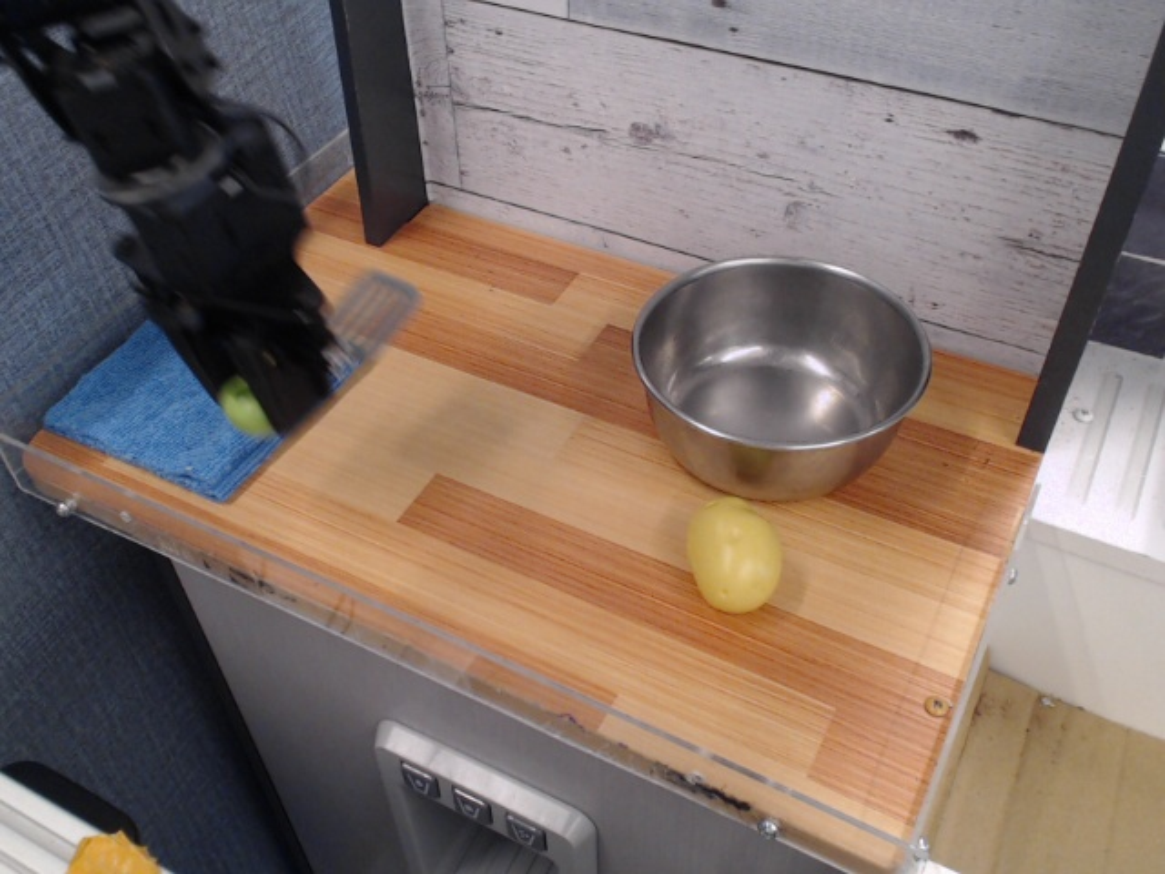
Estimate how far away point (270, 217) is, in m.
0.376
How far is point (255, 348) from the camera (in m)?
0.371
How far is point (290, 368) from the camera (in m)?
0.386
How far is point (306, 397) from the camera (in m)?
0.411
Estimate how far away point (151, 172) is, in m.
0.338
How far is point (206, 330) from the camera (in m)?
0.404
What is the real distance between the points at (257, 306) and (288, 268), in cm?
2.0
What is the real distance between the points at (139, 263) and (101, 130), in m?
0.070
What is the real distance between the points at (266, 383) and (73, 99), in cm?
10.9
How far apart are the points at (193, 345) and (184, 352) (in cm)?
0.6
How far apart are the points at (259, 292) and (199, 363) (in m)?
0.056
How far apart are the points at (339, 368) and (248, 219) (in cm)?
5.7
